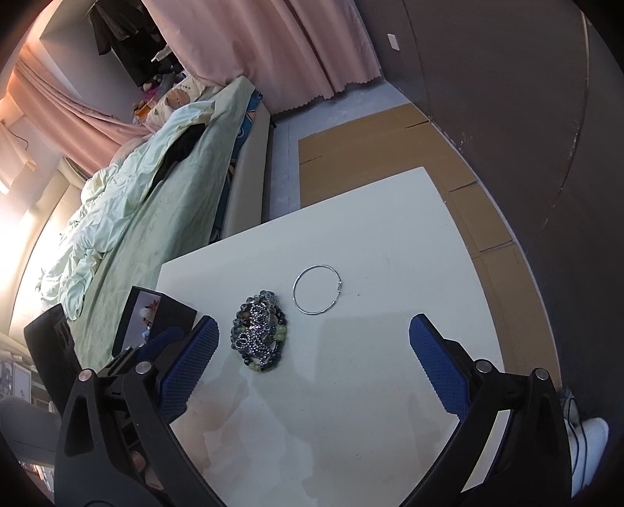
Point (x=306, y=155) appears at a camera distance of 1.18 metres.
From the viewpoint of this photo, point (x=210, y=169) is 0.65 metres away.
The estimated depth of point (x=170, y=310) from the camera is 0.25 metres.
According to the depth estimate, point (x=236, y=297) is 0.27 metres from the camera.
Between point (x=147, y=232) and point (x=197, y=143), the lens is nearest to point (x=147, y=232).
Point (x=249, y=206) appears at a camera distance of 0.82 metres.
